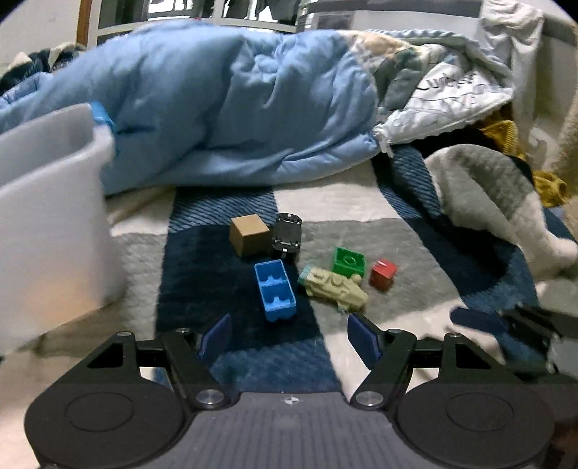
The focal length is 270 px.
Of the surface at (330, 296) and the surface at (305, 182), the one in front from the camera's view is the surface at (330, 296).
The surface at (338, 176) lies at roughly 15.2 inches from the camera.
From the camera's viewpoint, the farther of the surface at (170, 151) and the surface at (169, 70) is the surface at (170, 151).
